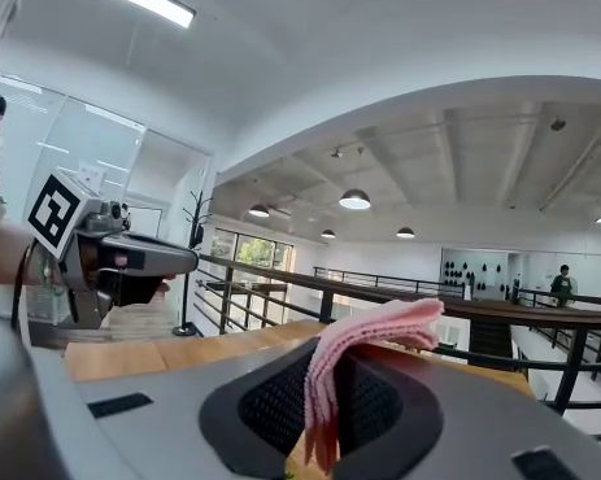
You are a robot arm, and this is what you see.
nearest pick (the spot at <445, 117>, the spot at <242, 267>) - The spot at <242, 267>
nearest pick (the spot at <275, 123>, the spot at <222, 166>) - The spot at <275, 123>
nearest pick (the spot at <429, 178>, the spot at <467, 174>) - The spot at <467, 174>
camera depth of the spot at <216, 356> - 0.5 metres
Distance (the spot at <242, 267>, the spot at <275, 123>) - 1.5 metres
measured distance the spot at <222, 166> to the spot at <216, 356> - 2.6 metres
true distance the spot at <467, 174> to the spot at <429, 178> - 0.9 metres
